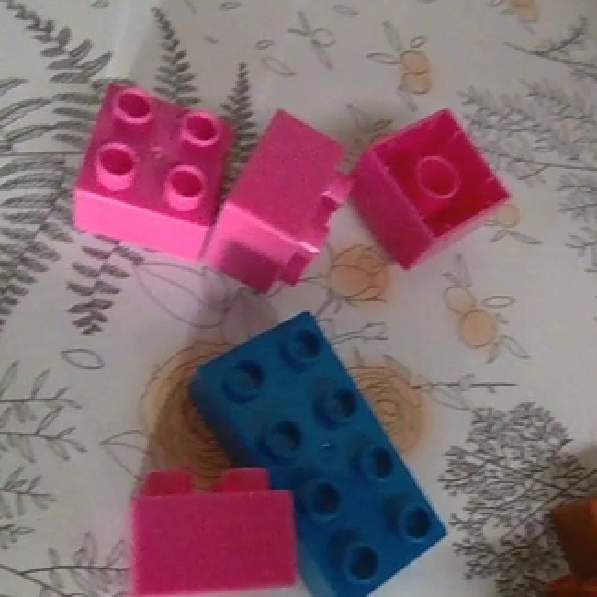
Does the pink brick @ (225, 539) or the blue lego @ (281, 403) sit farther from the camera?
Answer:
blue lego
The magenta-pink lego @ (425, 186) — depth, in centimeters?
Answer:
20.1
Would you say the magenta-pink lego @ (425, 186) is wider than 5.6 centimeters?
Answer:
No.
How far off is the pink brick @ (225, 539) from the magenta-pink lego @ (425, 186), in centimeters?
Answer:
11.4
